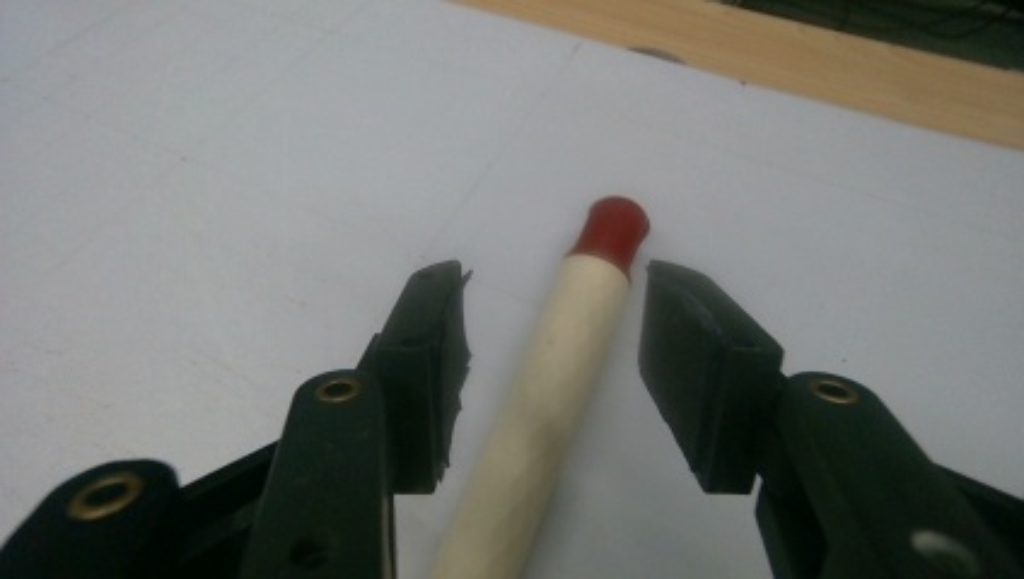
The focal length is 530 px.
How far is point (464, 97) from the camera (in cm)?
24.0
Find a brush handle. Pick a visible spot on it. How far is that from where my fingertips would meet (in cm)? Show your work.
Where the fingertips would meet: at (552, 319), depth ≈ 11.2 cm
Brush handle: at (484, 548), depth ≈ 12.4 cm
Forward = object depth - fingertip depth = 12.4 - 11.2 = 1.2 cm
Right of the fingertips ≈ -1.5 cm
Down from the fingertips ≈ 5.5 cm
Distance = √(forward² + right² + down²) = √(1.2² + (-1.5)² + 5.5²) = 5.8 cm
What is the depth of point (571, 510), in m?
0.145
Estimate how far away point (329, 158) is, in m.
0.220
